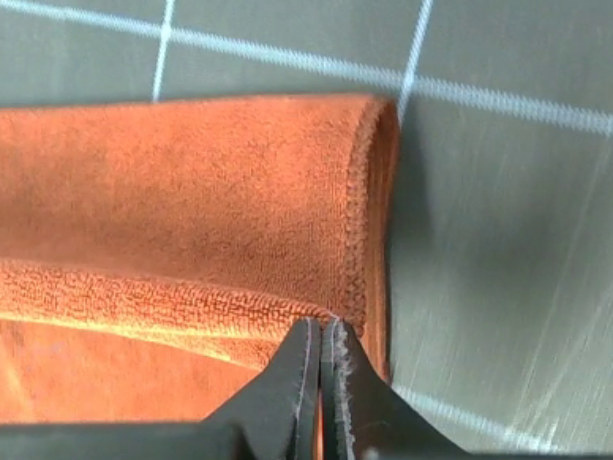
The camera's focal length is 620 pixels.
Question: Say which is nearer to the lens: the spot at (150, 225) or the spot at (556, 193). Format: JSON
Answer: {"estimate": "spot at (556, 193)"}

Question: i need the depth for the spot at (103, 215)
Report lengths in mm. Format: JSON
Answer: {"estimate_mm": 259}

Question: I want to know how far the spot at (180, 418) is from the camera. Report lengths in mm. Format: JSON
Answer: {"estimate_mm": 260}

